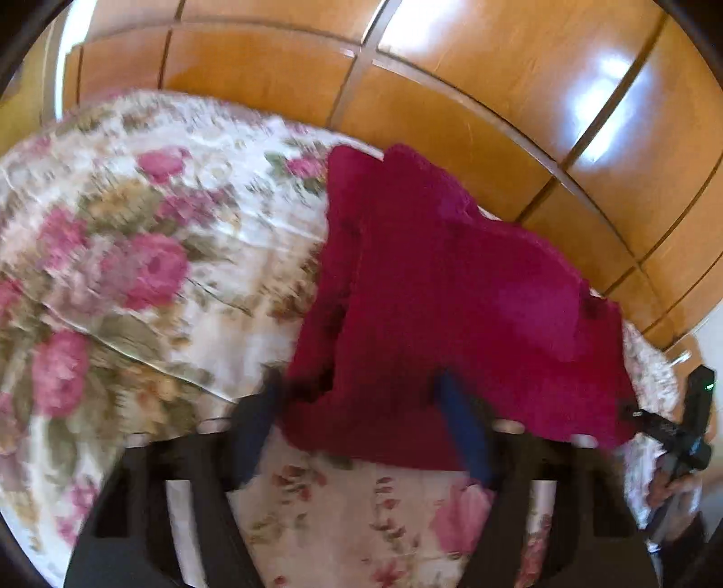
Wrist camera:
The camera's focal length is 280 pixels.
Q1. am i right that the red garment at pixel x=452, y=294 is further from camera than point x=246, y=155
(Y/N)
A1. N.

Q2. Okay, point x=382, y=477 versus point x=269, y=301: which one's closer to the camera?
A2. It looks like point x=382, y=477 is nearer.

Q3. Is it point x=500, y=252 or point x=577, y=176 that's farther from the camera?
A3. Point x=577, y=176 is further away.

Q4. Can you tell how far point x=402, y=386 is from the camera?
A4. The depth is 11.8 centimeters.

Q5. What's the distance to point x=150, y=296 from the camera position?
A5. About 11.7 centimeters from the camera.

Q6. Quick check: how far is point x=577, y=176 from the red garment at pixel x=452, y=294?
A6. It's about 49.7 centimeters.

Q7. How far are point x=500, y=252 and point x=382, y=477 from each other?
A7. Around 15.2 centimeters.

